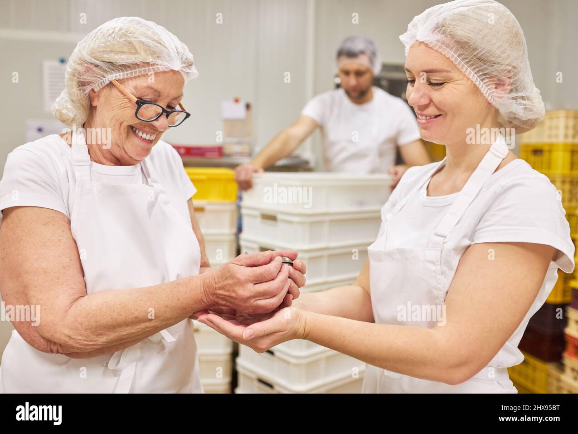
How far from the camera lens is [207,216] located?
7.23ft

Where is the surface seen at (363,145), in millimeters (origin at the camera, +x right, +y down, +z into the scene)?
(412, -399, 2640)

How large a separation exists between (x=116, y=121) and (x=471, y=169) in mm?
846

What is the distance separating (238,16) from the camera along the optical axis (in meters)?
2.20

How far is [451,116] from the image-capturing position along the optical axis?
1092mm

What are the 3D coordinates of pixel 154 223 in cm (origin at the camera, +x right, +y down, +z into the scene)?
(-33, 2, 118)

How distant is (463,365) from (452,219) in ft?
1.06

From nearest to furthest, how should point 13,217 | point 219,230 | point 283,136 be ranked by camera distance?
1. point 13,217
2. point 219,230
3. point 283,136

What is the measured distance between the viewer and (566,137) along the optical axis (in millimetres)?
2513

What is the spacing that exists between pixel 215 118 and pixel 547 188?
1.62 metres

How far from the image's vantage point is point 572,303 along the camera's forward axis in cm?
211

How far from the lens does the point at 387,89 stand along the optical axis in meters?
3.55

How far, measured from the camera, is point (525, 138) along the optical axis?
2.77m

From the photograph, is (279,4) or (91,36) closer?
(91,36)

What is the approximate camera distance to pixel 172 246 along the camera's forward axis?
1196mm

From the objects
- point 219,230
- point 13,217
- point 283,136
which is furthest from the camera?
point 283,136

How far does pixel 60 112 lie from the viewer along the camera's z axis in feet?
3.67

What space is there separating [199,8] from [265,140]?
1.55 metres

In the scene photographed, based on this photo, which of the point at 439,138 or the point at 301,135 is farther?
the point at 301,135

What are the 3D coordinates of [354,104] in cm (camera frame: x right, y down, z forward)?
(37, -63, 267)

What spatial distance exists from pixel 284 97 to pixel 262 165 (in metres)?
1.42

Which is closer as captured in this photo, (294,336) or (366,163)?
(294,336)

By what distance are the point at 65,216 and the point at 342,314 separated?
0.76 meters
